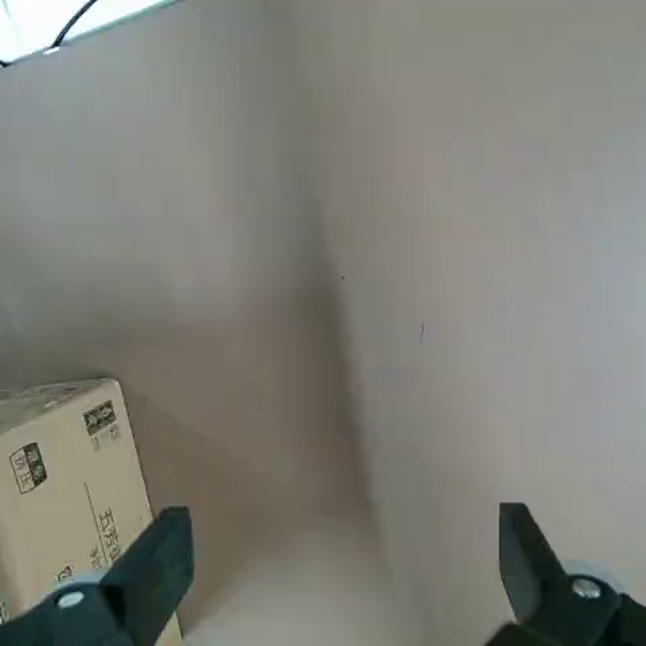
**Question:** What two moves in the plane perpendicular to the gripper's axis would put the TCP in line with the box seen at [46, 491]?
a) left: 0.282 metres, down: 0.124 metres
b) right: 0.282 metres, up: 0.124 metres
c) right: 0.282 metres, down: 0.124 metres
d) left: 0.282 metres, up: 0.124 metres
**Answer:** a

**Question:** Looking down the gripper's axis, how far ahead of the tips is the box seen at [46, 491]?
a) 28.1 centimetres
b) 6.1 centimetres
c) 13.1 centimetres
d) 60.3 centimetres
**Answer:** a

